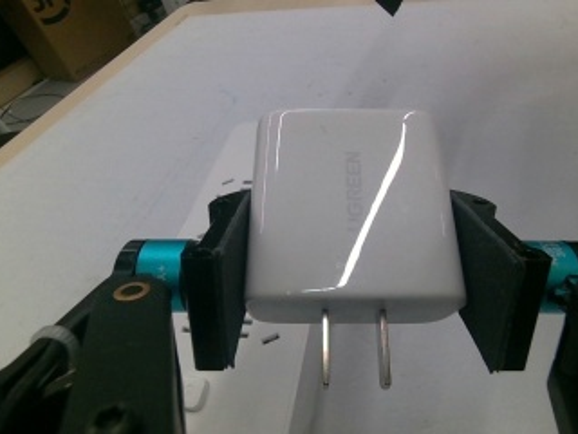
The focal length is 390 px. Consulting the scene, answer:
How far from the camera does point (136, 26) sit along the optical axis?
9.016ft

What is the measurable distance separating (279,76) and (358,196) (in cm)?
33.7

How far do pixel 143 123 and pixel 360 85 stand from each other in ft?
0.688

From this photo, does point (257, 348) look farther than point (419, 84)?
No

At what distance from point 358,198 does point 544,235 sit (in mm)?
173

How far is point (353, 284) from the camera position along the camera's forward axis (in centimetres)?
7.5

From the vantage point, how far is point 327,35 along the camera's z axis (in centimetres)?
42.8

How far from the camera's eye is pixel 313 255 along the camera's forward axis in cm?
7.7

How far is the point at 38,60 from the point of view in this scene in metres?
2.435

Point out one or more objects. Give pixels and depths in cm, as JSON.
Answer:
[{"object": "white charger", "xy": [349, 221], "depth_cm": 7.9}]

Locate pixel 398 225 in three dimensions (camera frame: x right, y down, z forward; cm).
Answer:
(2.2, 0.2, 7.8)

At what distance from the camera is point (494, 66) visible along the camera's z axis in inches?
12.49

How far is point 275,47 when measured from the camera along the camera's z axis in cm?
43.7

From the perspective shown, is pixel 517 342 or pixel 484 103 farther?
pixel 484 103

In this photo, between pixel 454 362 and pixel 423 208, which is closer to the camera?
pixel 423 208

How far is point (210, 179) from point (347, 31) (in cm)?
27.3

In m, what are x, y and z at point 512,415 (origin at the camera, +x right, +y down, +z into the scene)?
(0.090, 0.080, 0.151)

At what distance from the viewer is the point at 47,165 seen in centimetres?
37.6
